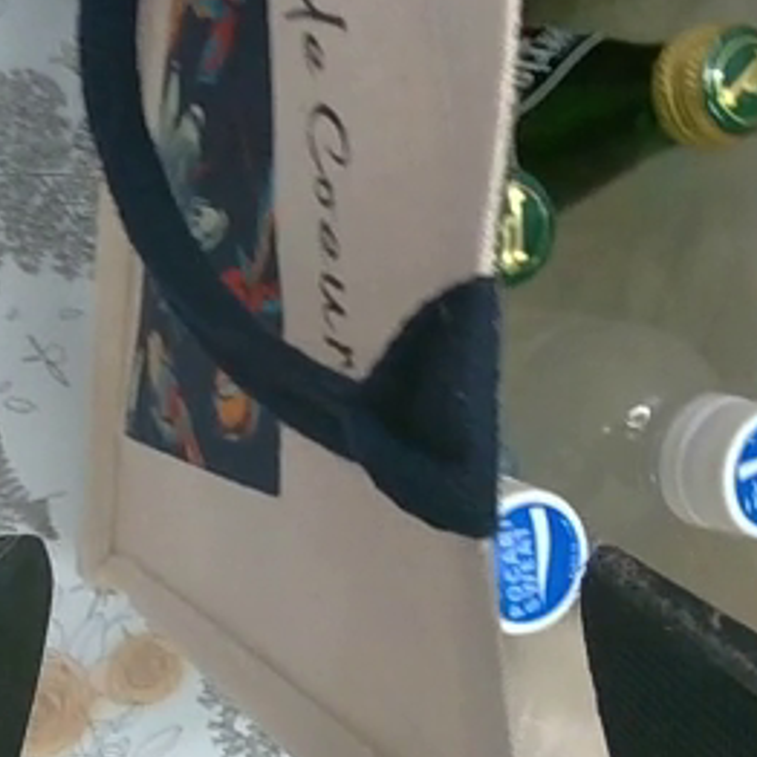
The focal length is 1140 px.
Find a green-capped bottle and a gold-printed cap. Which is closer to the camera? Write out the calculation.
Green-capped bottle: pixel (605, 105), depth ≈ 28.6 cm
Gold-printed cap: pixel (720, 76), depth ≈ 25.3 cm
Compare the depths: 25.3 < 28.6
Closer to the camera: gold-printed cap
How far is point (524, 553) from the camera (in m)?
0.223
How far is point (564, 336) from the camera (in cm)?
29.3
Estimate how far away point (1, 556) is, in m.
0.137
